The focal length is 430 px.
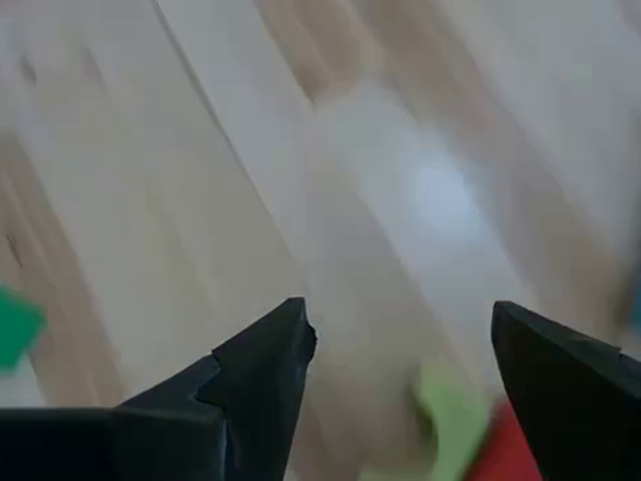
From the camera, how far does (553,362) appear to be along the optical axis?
2.90 inches

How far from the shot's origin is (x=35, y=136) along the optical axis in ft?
0.79

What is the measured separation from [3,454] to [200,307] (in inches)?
6.85

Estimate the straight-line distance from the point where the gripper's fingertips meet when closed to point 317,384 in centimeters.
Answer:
10.0

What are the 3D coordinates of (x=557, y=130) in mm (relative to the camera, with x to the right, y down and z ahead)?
(111, -52, 194)

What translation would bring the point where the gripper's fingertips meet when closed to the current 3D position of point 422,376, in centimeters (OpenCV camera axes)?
(1.8, 3.3, 5.7)

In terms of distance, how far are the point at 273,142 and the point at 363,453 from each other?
15.0 centimetres

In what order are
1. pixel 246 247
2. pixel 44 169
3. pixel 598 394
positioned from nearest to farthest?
pixel 598 394 < pixel 246 247 < pixel 44 169

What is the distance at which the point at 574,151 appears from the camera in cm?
19.1

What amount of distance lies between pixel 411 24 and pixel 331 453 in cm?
20.7

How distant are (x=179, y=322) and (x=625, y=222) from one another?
20.9 centimetres

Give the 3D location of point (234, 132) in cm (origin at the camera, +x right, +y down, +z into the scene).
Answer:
(-4.2, -5.3, 22.1)

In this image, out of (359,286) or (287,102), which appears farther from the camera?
(287,102)

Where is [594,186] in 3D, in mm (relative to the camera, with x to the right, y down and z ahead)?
(125, -25, 187)

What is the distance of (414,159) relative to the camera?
8.00 inches

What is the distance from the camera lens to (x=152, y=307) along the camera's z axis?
0.21 meters

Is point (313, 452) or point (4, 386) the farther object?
point (4, 386)

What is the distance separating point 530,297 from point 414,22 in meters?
0.14

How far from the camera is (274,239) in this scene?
8.22 inches

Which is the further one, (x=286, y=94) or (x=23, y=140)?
(x=23, y=140)

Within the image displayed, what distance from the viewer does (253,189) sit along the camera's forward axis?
0.705ft

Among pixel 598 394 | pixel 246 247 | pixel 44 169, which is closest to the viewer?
pixel 598 394

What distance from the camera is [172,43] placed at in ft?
0.77

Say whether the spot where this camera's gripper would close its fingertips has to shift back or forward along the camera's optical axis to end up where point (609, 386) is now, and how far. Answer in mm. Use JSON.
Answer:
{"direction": "back", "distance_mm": 48}

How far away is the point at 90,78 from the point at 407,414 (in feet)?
0.76

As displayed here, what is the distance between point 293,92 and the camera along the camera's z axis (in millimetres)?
219

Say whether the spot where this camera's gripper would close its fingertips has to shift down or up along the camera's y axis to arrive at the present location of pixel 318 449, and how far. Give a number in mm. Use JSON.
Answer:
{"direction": "down", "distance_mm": 72}
